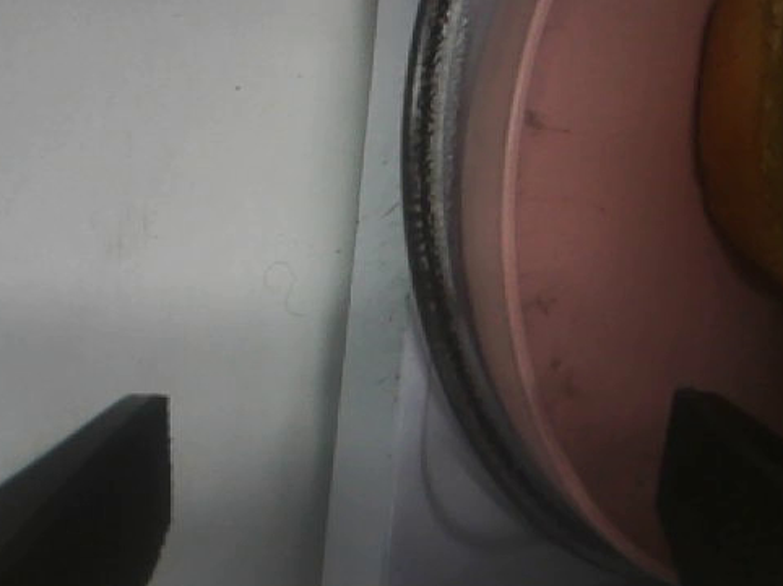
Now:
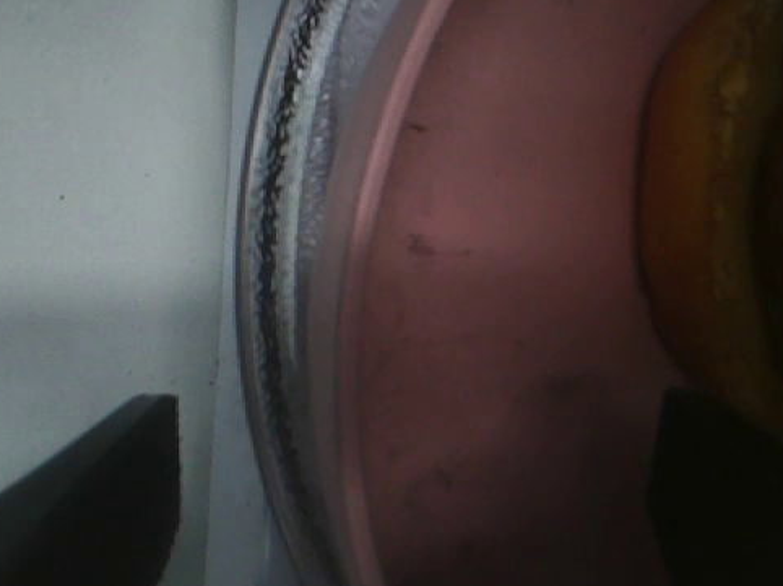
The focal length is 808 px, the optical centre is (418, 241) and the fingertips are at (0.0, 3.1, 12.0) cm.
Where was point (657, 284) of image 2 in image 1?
[711, 169]
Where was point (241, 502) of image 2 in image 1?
[383, 318]
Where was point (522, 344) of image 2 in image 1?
[604, 210]
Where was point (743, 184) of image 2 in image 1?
out of view
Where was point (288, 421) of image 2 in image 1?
[435, 250]
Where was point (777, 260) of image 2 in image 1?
out of view
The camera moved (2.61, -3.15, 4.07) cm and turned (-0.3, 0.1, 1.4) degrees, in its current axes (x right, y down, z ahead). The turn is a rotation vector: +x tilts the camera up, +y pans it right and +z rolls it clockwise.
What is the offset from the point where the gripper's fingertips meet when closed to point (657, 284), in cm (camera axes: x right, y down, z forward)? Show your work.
In image 1: (711, 169)
Lens distortion: small
Without the rotation = (711, 169) rotated by (0.3, -0.1, -1.4) degrees = (708, 158)
Parallax in y = 158 − 284 = -126 px
Pixels from centre = 158 − 241 = -83 px
Depth = (focal length × move down − pixels from centre × move ahead) / parallax = (808 × (-3.15) − (-83) × 4.07) / (-126) = (-2545.2 − (-337.81)) / (-126) = -2207.39 / (-126) = 17.5 cm
Right of the camera = (x − centre x) × depth / focal length = (657 − 418) × 17.5 / 808 = 5.2 cm
Down from the camera = (y − centre y) × depth / focal length = (284 − 241) × 17.5 / 808 = 0.9 cm
From the fingertips = (right, down, depth) − fingertips = (5.2, 0.9, 17.5) − (0.0, 3.1, 12.0) = (5.2, -2.2, 5.5) cm
Between the fingers? no
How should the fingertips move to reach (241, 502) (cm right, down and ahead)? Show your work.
In image 1: (383, 318)
Lens distortion: small
Without the rotation = (383, 318) rotated by (0.3, -0.1, -1.4) degrees = (383, 315)
Parallax in y = 315 − 502 = -187 px
Pixels from centre = 315 − 241 = 74 px
Depth = (focal length × move down − pixels from centre × move ahead) / parallax = (808 × (-3.15) − 74 × 4.07) / (-187) = (-2545.2 − 301.18) / (-187) = -2846.38 / (-187) = 15.2 cm
Right of the camera = (x − centre x) × depth / focal length = (241 − 418) × 15.2 / 808 = -3.3 cm
Down from the camera = (y − centre y) × depth / focal length = (502 − 241) × 15.2 / 808 = 4.9 cm
From the fingertips = (right, down, depth) − fingertips = (-3.3, 4.9, 15.2) − (0.0, 3.1, 12.0) = (-3.3, 1.8, 3.2) cm
Between the fingers? no
